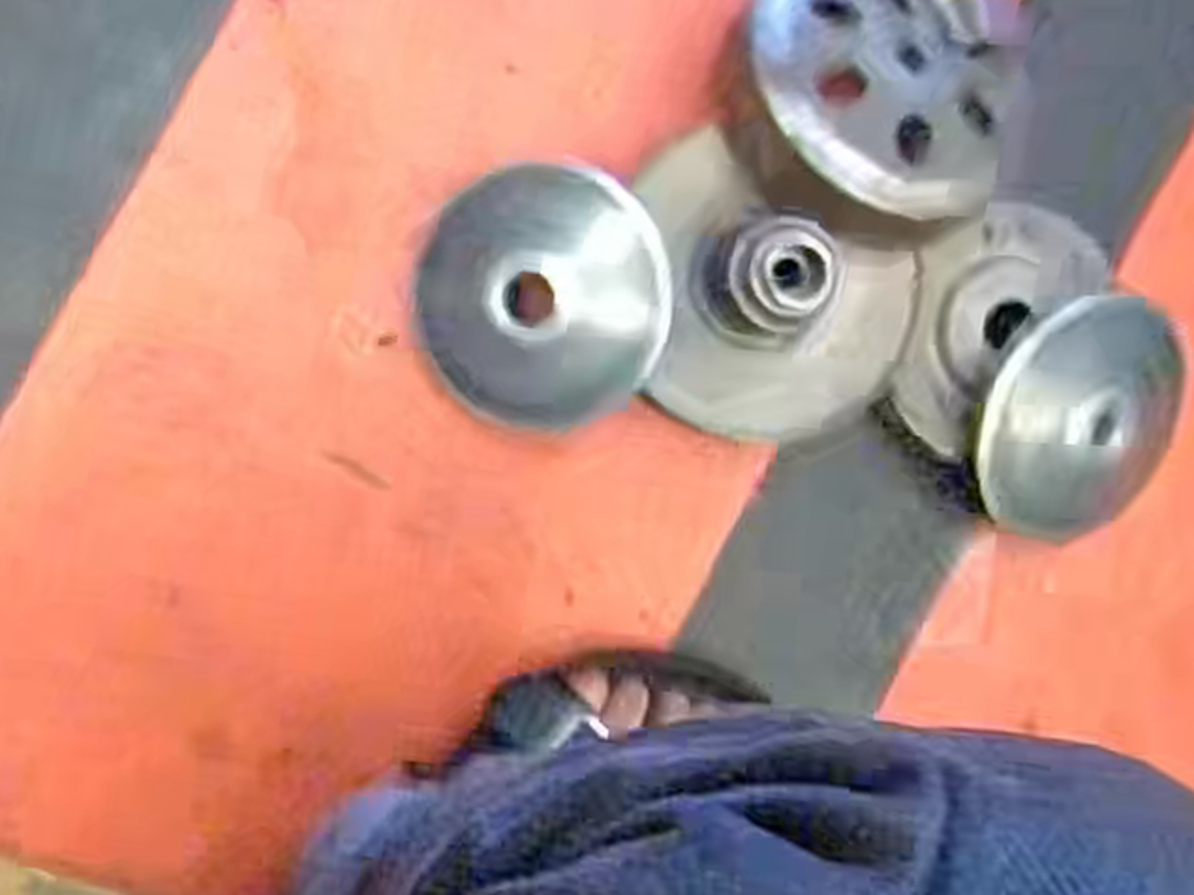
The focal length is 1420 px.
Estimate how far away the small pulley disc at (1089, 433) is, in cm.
61.1
